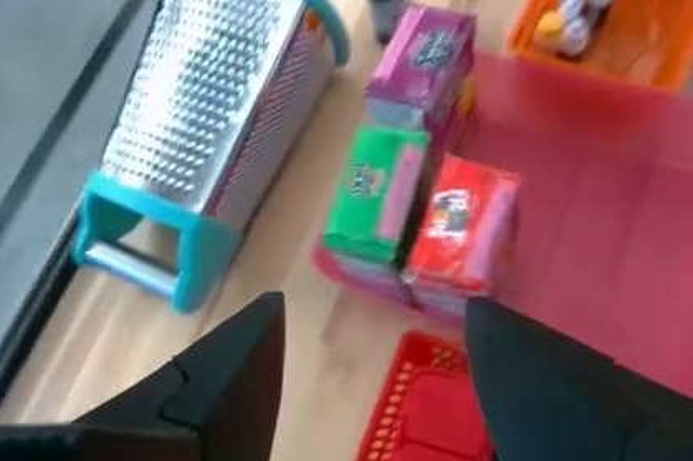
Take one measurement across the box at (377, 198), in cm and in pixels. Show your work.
True size ≈ 8.9 cm
Edges: (360, 279), (393, 129)
Size in the image = √((393 - 360)² + (279 - 129)²) = 154 px
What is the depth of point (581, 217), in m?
0.376
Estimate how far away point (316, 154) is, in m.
0.449
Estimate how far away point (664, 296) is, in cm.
34.5
